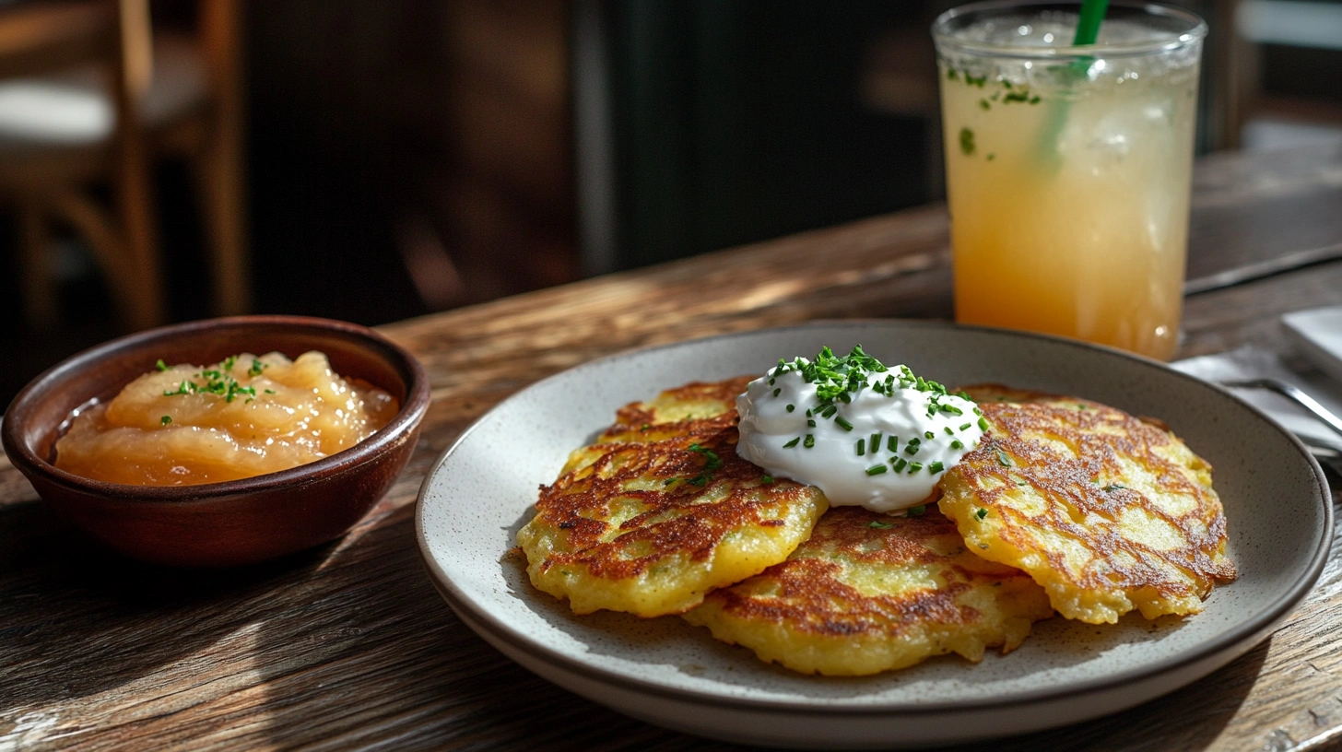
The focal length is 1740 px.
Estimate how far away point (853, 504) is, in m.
0.541
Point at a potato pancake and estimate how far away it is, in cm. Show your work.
Location: (877, 598)
Opposite edges: (683, 616), (1041, 590)
Span in the image = sqrt((1041 - 683)**2 + (616 - 590)**2) = 359 px
Real span ~ 10.3 cm
Distance = focal length * real span / span in the image = 1740 * 10.3 / 359 = 49.9 cm
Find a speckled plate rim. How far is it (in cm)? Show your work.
Location: (1045, 695)
Opposite edges: (421, 554), (1327, 554)
Span in the image = 1327 - 421 = 906 px
Real span ~ 24.5 cm
Distance = focal length * real span / span in the image = 1740 * 24.5 / 906 = 47.1 cm
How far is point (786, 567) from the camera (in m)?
0.515
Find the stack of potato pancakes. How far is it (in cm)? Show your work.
Location: (882, 569)
Opposite edges: (517, 537), (1220, 532)
Span in the image = sqrt((1220 - 517)**2 + (537 - 532)**2) = 703 px
Real span ~ 21.0 cm
Distance = focal length * real span / span in the image = 1740 * 21.0 / 703 = 52.0 cm
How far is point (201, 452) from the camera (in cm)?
55.3
